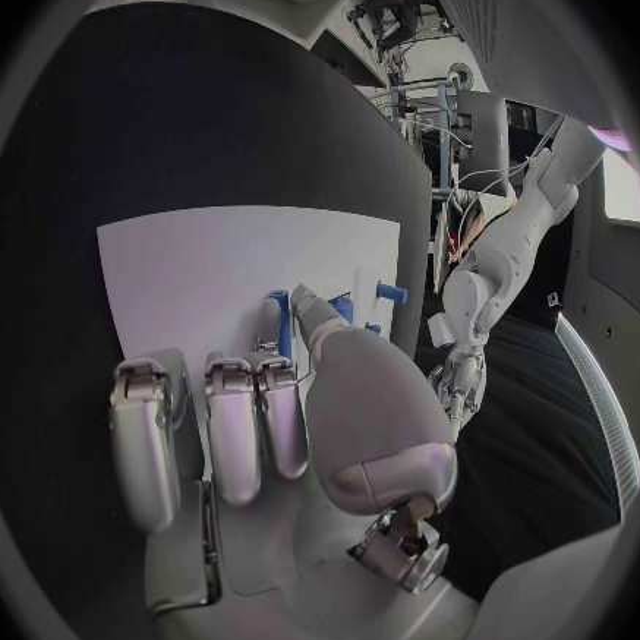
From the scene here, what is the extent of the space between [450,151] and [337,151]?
1396 millimetres

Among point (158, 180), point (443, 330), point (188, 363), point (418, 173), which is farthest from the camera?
point (418, 173)

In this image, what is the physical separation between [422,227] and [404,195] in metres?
0.19

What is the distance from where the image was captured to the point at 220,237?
4.45 inches

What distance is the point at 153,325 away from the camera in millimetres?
88

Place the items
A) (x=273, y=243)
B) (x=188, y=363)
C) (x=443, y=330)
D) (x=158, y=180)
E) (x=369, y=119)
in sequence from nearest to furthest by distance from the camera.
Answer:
(x=158, y=180), (x=188, y=363), (x=273, y=243), (x=369, y=119), (x=443, y=330)

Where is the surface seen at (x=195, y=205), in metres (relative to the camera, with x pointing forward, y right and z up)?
(0.097, -0.074, 0.056)

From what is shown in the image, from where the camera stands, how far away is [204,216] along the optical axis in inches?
4.02

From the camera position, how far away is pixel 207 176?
9.8cm

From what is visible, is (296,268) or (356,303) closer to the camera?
(296,268)

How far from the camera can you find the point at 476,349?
296 millimetres

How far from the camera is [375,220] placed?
0.27m

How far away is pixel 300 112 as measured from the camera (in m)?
0.14

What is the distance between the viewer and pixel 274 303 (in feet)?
0.47

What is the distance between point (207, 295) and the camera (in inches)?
4.43

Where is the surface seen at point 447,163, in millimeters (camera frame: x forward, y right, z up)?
(978, 825, 814)

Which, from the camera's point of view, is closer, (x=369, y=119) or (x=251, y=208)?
(x=251, y=208)

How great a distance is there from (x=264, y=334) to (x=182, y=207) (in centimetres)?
8.8

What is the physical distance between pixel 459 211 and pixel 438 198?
223mm

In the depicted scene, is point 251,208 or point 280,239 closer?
point 251,208

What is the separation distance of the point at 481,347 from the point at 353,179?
320mm

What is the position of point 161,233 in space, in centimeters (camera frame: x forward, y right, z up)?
(8.4, -8.7, 4.0)

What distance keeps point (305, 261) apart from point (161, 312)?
0.395 feet
